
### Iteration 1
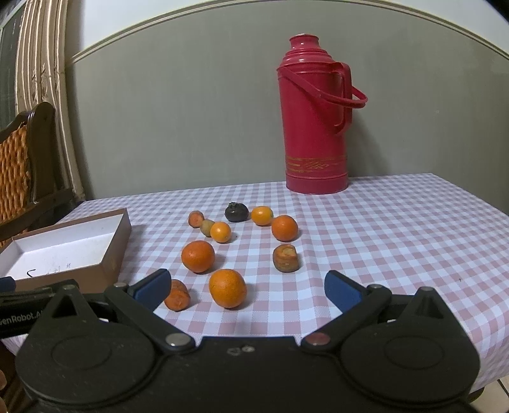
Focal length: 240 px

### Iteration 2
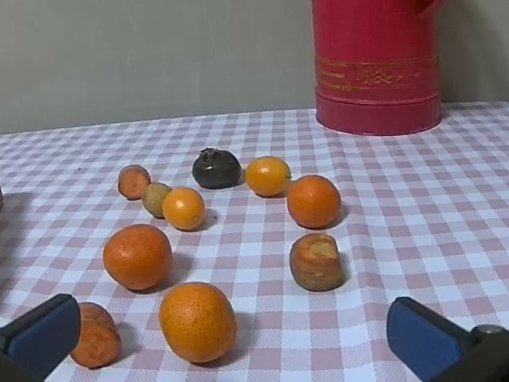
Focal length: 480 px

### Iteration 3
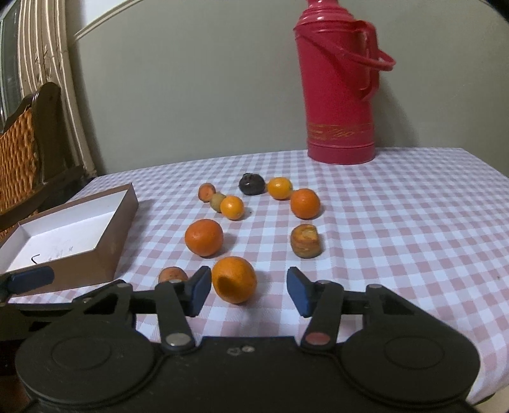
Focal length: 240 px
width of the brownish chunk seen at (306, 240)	3.0cm
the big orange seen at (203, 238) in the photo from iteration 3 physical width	4.2cm
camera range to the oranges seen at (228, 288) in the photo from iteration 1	21.2cm
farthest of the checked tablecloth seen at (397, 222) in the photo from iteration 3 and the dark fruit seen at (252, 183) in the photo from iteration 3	the dark fruit
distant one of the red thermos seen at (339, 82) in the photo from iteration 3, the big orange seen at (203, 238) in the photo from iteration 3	the red thermos
